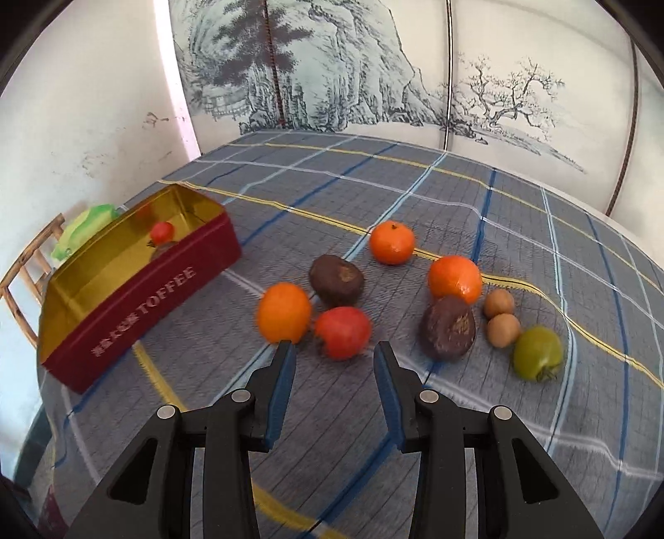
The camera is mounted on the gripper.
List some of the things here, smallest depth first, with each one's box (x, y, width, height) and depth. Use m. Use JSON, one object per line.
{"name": "green fruit", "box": [513, 326, 50, 56], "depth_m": 0.114}
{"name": "red pomegranate", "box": [314, 306, 58, 55], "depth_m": 0.143}
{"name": "orange fruit", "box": [256, 282, 56, 62], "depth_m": 0.149}
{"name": "orange fruit", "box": [428, 255, 54, 50], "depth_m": 0.156}
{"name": "orange fruit", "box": [369, 221, 46, 44], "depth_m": 0.199}
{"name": "red pomegranate", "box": [150, 221, 25, 25], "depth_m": 0.248}

